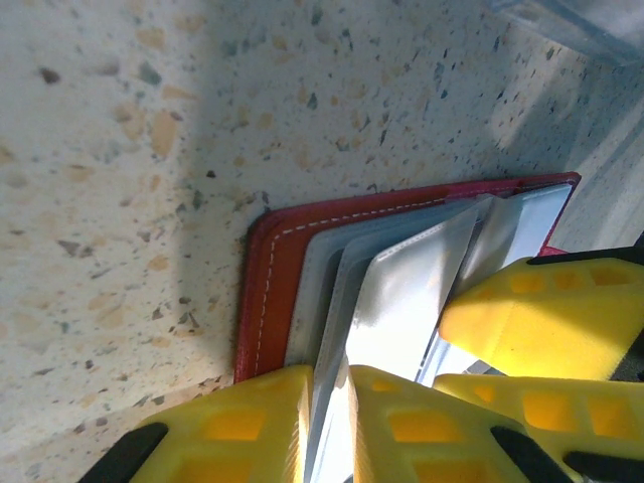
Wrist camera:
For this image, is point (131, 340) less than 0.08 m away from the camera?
Yes.
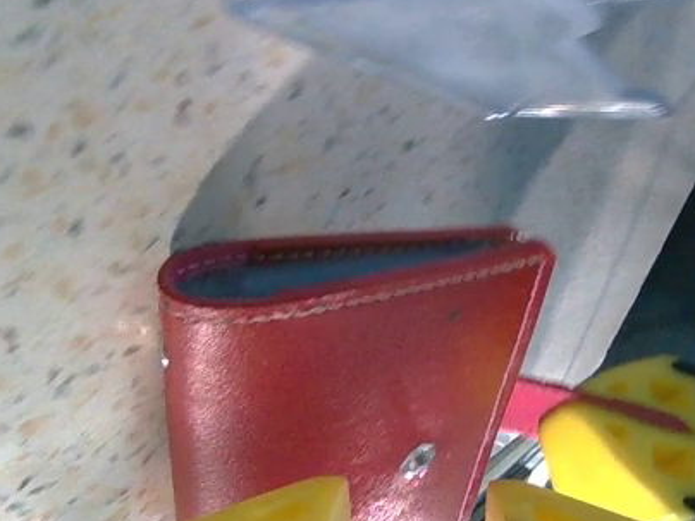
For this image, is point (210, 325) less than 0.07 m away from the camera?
No.
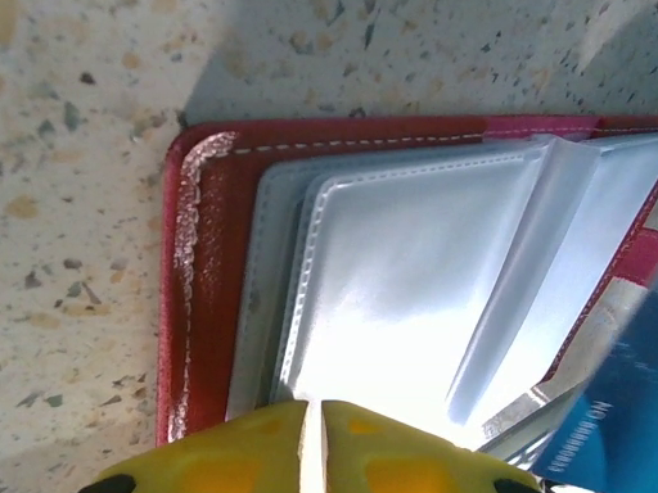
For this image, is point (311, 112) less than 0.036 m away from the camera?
No.
